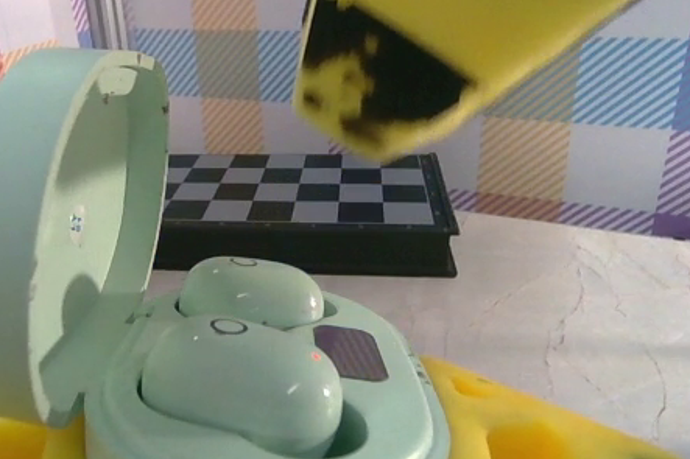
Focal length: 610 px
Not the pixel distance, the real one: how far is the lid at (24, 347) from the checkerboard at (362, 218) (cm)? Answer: About 48.6 cm
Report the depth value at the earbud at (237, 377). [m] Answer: About 0.057 m
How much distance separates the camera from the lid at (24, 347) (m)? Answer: About 0.053 m
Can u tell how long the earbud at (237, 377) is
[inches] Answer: About 0.8 in
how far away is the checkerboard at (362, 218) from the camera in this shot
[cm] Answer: About 52.7 cm
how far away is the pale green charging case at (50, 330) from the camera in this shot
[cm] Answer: About 7.2 cm
